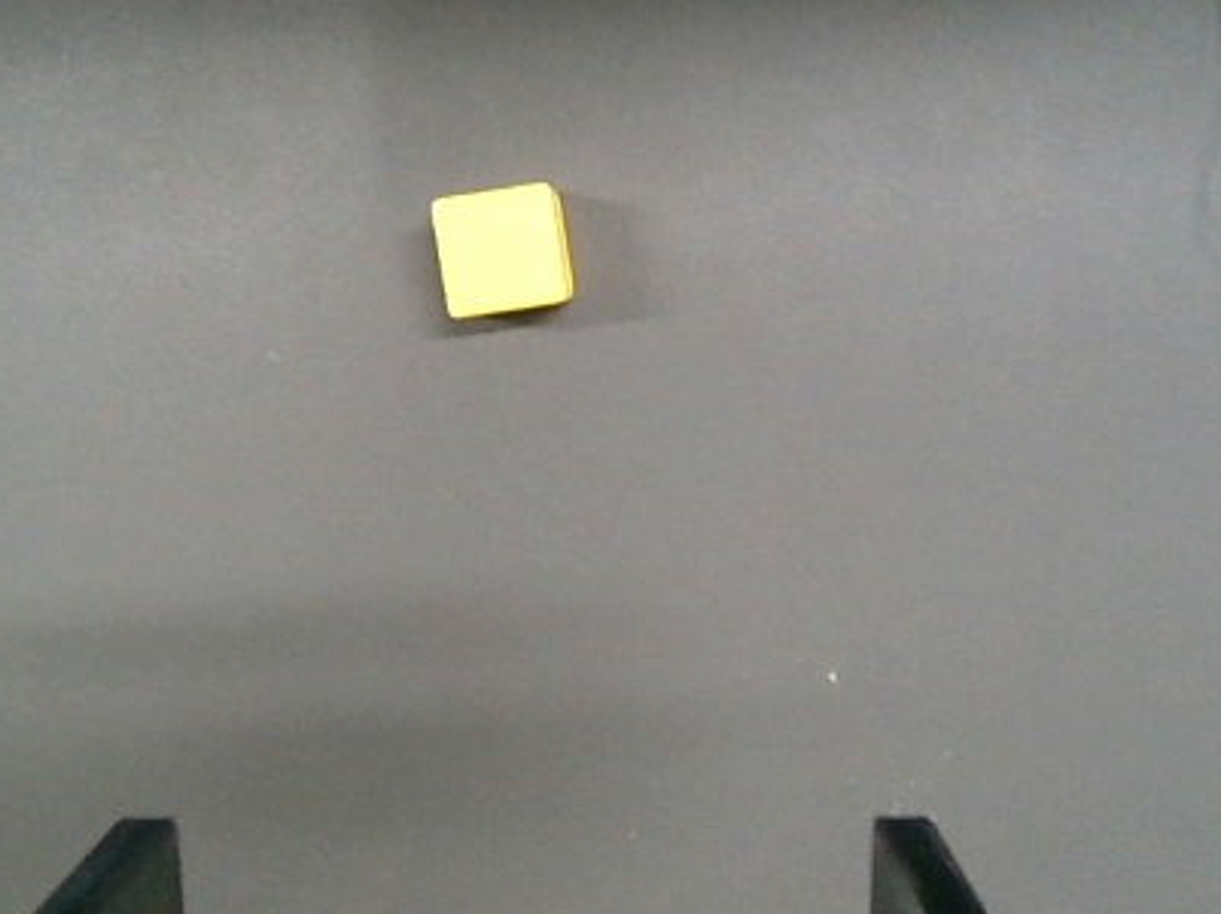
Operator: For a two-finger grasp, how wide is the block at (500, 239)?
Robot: Approx. 2.1 in
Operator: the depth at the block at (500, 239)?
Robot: Approx. 19.1 in
